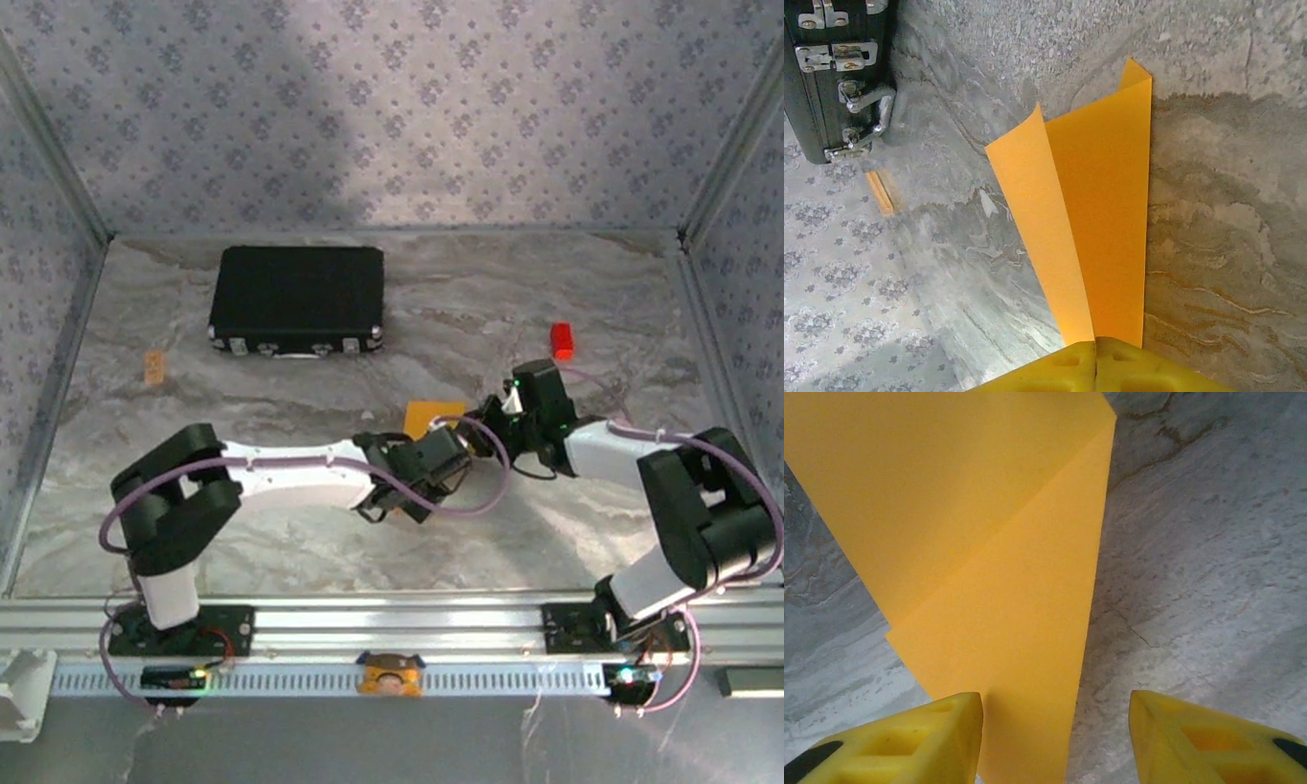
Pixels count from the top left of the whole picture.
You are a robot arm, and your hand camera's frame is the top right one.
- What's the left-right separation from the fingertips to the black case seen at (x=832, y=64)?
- left 16 centimeters
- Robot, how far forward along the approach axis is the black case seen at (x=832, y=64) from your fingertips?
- 17 centimeters
